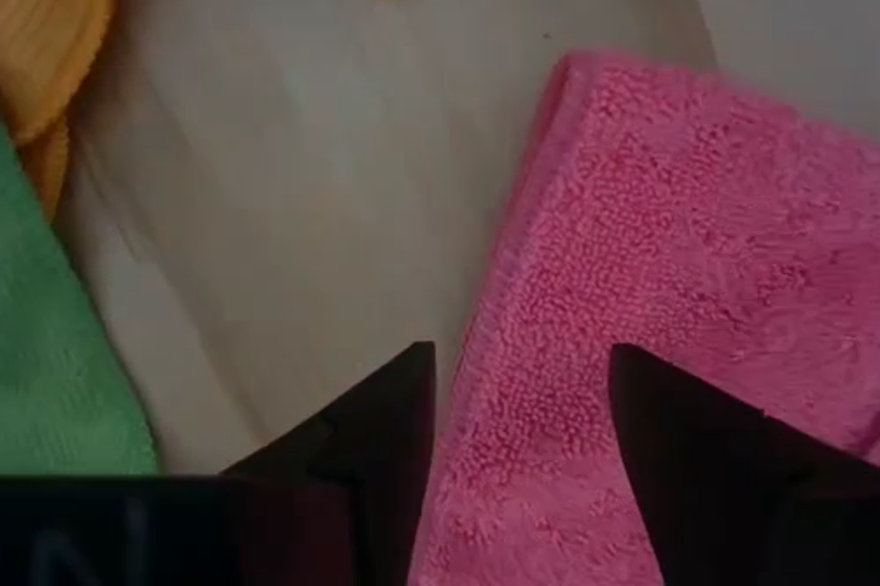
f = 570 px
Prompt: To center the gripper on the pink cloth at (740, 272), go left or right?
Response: right

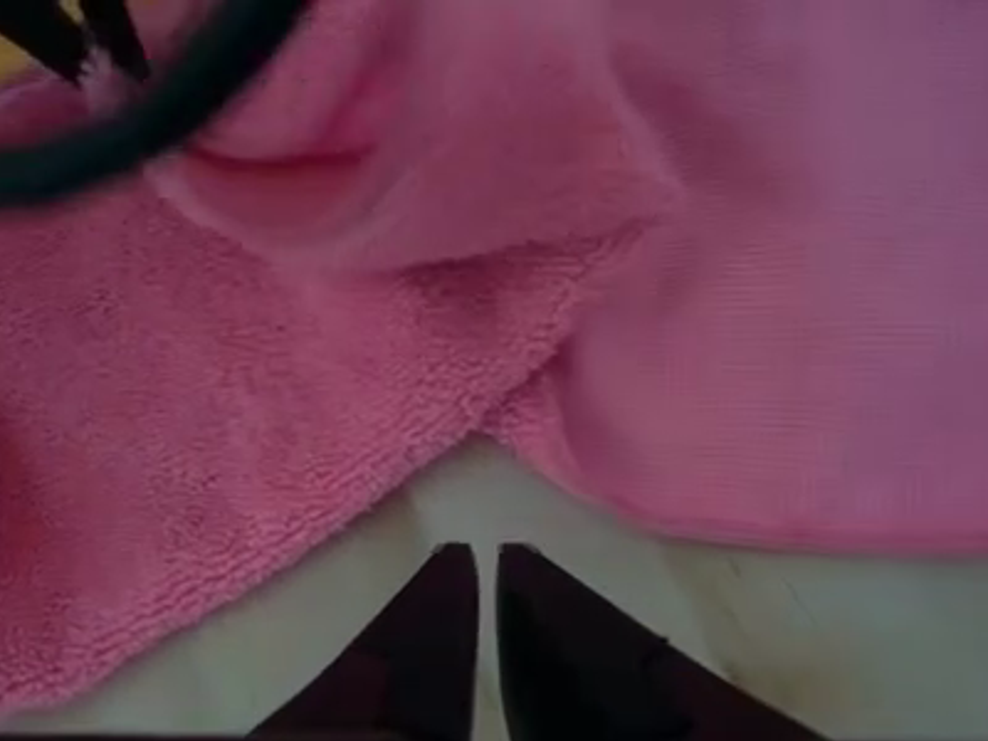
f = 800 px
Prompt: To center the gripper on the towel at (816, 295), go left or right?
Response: right

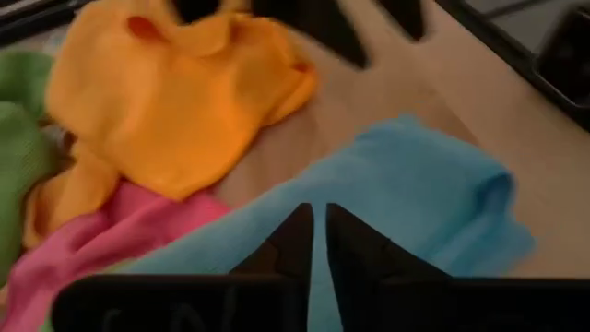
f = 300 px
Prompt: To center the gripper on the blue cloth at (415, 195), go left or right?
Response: right

